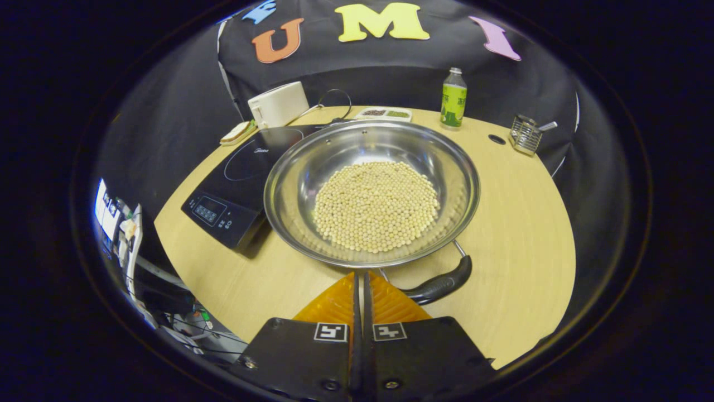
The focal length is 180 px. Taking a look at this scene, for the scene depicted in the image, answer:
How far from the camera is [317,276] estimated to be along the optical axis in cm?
20.4

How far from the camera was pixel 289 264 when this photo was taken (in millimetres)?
216

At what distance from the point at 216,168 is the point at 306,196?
28.3 cm

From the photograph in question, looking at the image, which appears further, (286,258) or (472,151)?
(472,151)

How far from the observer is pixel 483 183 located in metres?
0.270

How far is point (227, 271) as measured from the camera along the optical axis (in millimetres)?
209

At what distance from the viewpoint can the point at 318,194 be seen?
264 millimetres

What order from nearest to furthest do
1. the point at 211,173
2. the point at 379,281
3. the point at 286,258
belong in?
1. the point at 379,281
2. the point at 286,258
3. the point at 211,173

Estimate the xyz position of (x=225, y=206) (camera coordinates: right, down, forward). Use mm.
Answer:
(-218, 2, 230)

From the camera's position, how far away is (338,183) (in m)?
0.272

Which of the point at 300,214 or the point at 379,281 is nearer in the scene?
the point at 379,281

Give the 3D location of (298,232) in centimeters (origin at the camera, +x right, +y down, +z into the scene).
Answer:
(-7.0, 3.5, 19.4)

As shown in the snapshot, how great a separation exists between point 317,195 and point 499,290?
0.301 m

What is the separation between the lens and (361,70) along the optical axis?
1.657 ft

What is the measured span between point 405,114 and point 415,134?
27.4 centimetres

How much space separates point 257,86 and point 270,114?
17.82 inches

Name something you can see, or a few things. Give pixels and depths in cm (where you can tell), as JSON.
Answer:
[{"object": "green bottle", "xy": [453, 98], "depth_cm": 32.0}, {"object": "wooden table", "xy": [519, 223]}, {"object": "pot", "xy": [371, 192], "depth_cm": 25.7}]

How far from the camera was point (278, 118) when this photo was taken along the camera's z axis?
0.480 metres
